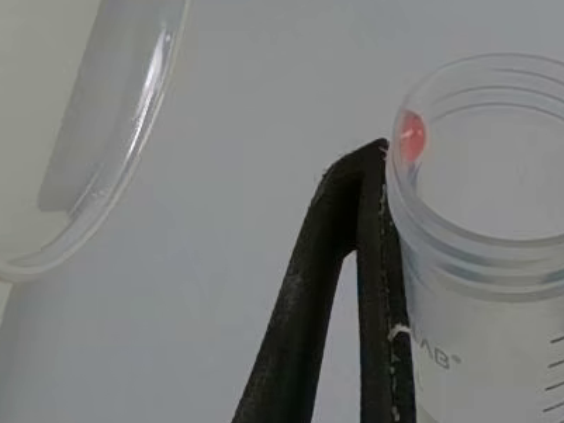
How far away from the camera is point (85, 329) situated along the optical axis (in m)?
0.383

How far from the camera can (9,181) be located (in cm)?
34.2

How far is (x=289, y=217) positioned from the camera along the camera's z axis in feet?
1.264

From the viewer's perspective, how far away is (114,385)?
377mm

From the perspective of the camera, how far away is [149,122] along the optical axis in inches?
15.78

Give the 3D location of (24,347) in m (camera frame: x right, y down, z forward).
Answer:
(-0.099, 0.054, 0.383)

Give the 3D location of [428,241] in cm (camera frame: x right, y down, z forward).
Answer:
(2.3, 0.5, 14.3)

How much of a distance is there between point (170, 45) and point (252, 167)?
0.217ft

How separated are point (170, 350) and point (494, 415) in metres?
0.230

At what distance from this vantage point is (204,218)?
38.9cm

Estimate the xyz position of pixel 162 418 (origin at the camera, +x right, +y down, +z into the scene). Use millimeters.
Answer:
(-45, 81, 372)

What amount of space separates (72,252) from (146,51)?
92 mm

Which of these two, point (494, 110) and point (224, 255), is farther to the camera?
point (224, 255)

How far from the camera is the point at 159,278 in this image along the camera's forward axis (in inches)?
15.15

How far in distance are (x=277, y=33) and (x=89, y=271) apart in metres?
0.128

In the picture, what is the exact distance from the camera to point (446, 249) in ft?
0.462

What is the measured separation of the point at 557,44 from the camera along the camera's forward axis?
0.389 m

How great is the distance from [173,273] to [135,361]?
38mm

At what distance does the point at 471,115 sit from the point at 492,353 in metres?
0.044
